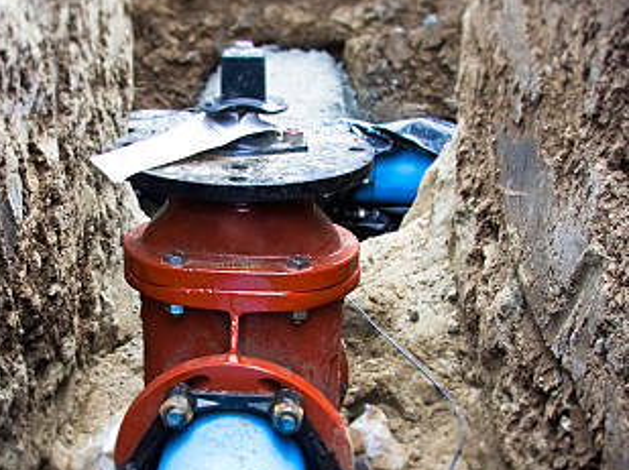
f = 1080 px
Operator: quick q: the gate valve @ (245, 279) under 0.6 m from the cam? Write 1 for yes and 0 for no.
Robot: 0
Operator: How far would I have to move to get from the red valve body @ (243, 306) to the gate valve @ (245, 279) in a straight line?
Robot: 0.03 m
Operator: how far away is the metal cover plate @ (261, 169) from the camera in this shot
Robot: 1.23 m
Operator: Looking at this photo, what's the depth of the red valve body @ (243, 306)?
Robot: 1.21 m
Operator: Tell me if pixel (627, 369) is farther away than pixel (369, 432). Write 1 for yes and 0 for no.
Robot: 0
